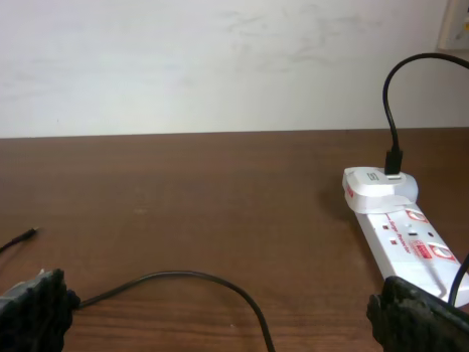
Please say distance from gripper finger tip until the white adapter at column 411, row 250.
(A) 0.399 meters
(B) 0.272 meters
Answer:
(B) 0.272 meters
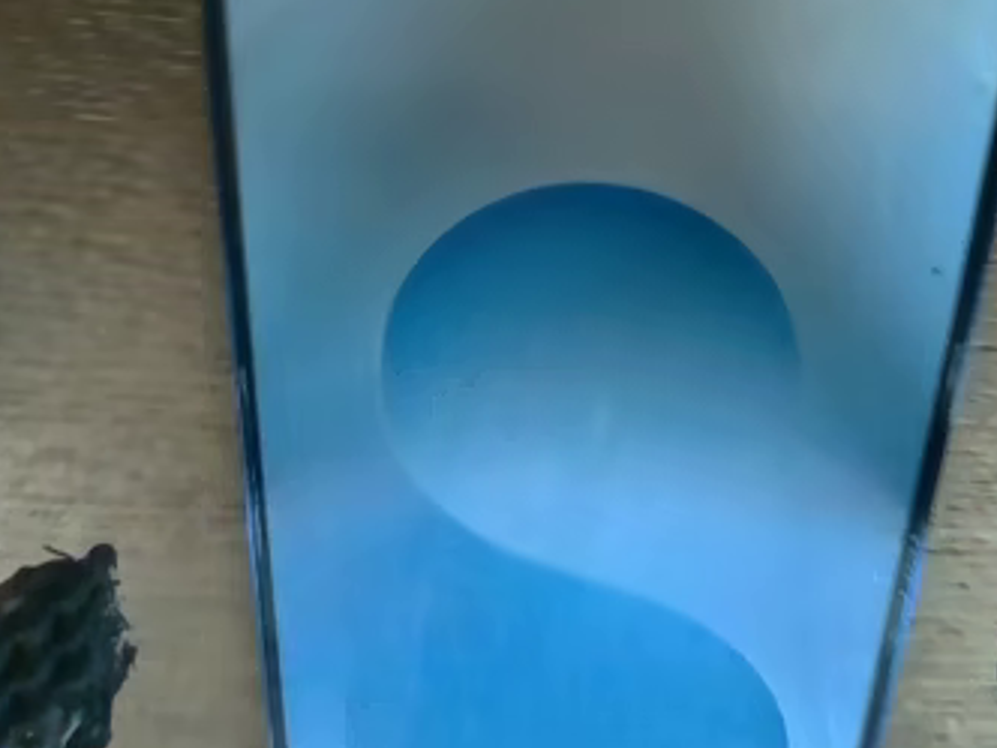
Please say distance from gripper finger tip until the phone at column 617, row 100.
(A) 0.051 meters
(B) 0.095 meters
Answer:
(A) 0.051 meters
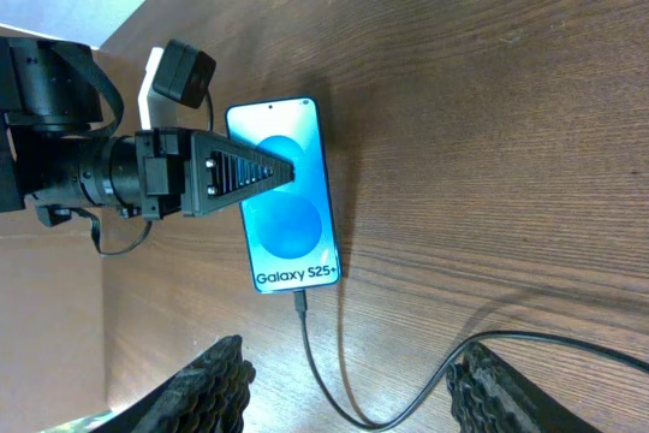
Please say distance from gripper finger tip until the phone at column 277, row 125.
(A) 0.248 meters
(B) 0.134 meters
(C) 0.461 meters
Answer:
(A) 0.248 meters
